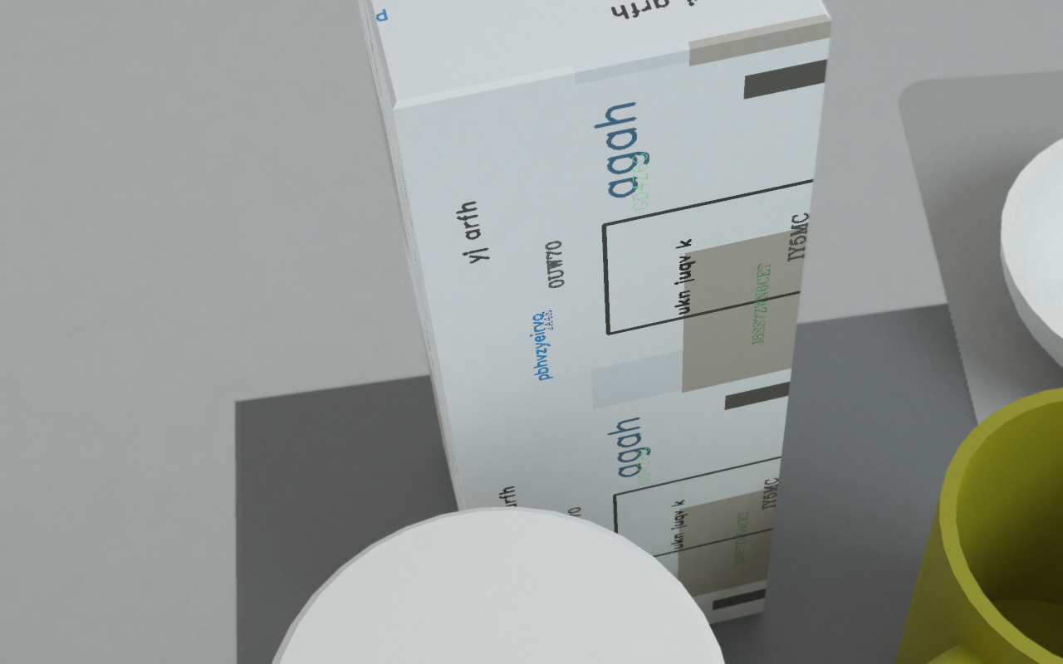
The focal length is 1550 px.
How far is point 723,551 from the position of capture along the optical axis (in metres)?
0.34

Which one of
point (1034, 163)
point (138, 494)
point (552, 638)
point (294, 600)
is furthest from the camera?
point (138, 494)

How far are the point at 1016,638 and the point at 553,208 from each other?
0.369 feet

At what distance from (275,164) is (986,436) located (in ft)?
5.11

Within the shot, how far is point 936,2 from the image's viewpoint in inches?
74.45

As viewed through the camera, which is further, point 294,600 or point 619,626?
point 294,600

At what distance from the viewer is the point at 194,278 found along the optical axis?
169.3cm

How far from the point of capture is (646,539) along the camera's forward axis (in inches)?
13.08

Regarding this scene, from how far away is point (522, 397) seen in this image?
0.28 metres

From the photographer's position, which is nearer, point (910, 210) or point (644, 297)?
point (644, 297)

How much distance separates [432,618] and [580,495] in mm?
62

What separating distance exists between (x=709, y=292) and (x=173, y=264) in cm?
150.0

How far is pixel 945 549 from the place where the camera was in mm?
282

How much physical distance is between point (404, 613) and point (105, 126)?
1.69 metres

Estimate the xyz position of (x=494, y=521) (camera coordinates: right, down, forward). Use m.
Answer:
(-0.006, 0.033, 0.269)

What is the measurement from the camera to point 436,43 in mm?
228

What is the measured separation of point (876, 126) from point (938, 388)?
1412 millimetres

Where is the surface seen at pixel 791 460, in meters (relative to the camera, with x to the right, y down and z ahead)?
(0.067, 0.033, 0.398)

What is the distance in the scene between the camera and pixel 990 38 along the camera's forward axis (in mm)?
1846

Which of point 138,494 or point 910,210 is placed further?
point 910,210

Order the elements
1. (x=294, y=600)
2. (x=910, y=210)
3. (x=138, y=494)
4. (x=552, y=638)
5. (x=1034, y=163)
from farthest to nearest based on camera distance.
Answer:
(x=910, y=210)
(x=138, y=494)
(x=1034, y=163)
(x=294, y=600)
(x=552, y=638)

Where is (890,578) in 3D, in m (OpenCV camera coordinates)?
(0.087, 0.060, 0.375)

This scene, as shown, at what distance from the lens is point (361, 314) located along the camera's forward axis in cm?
164.7
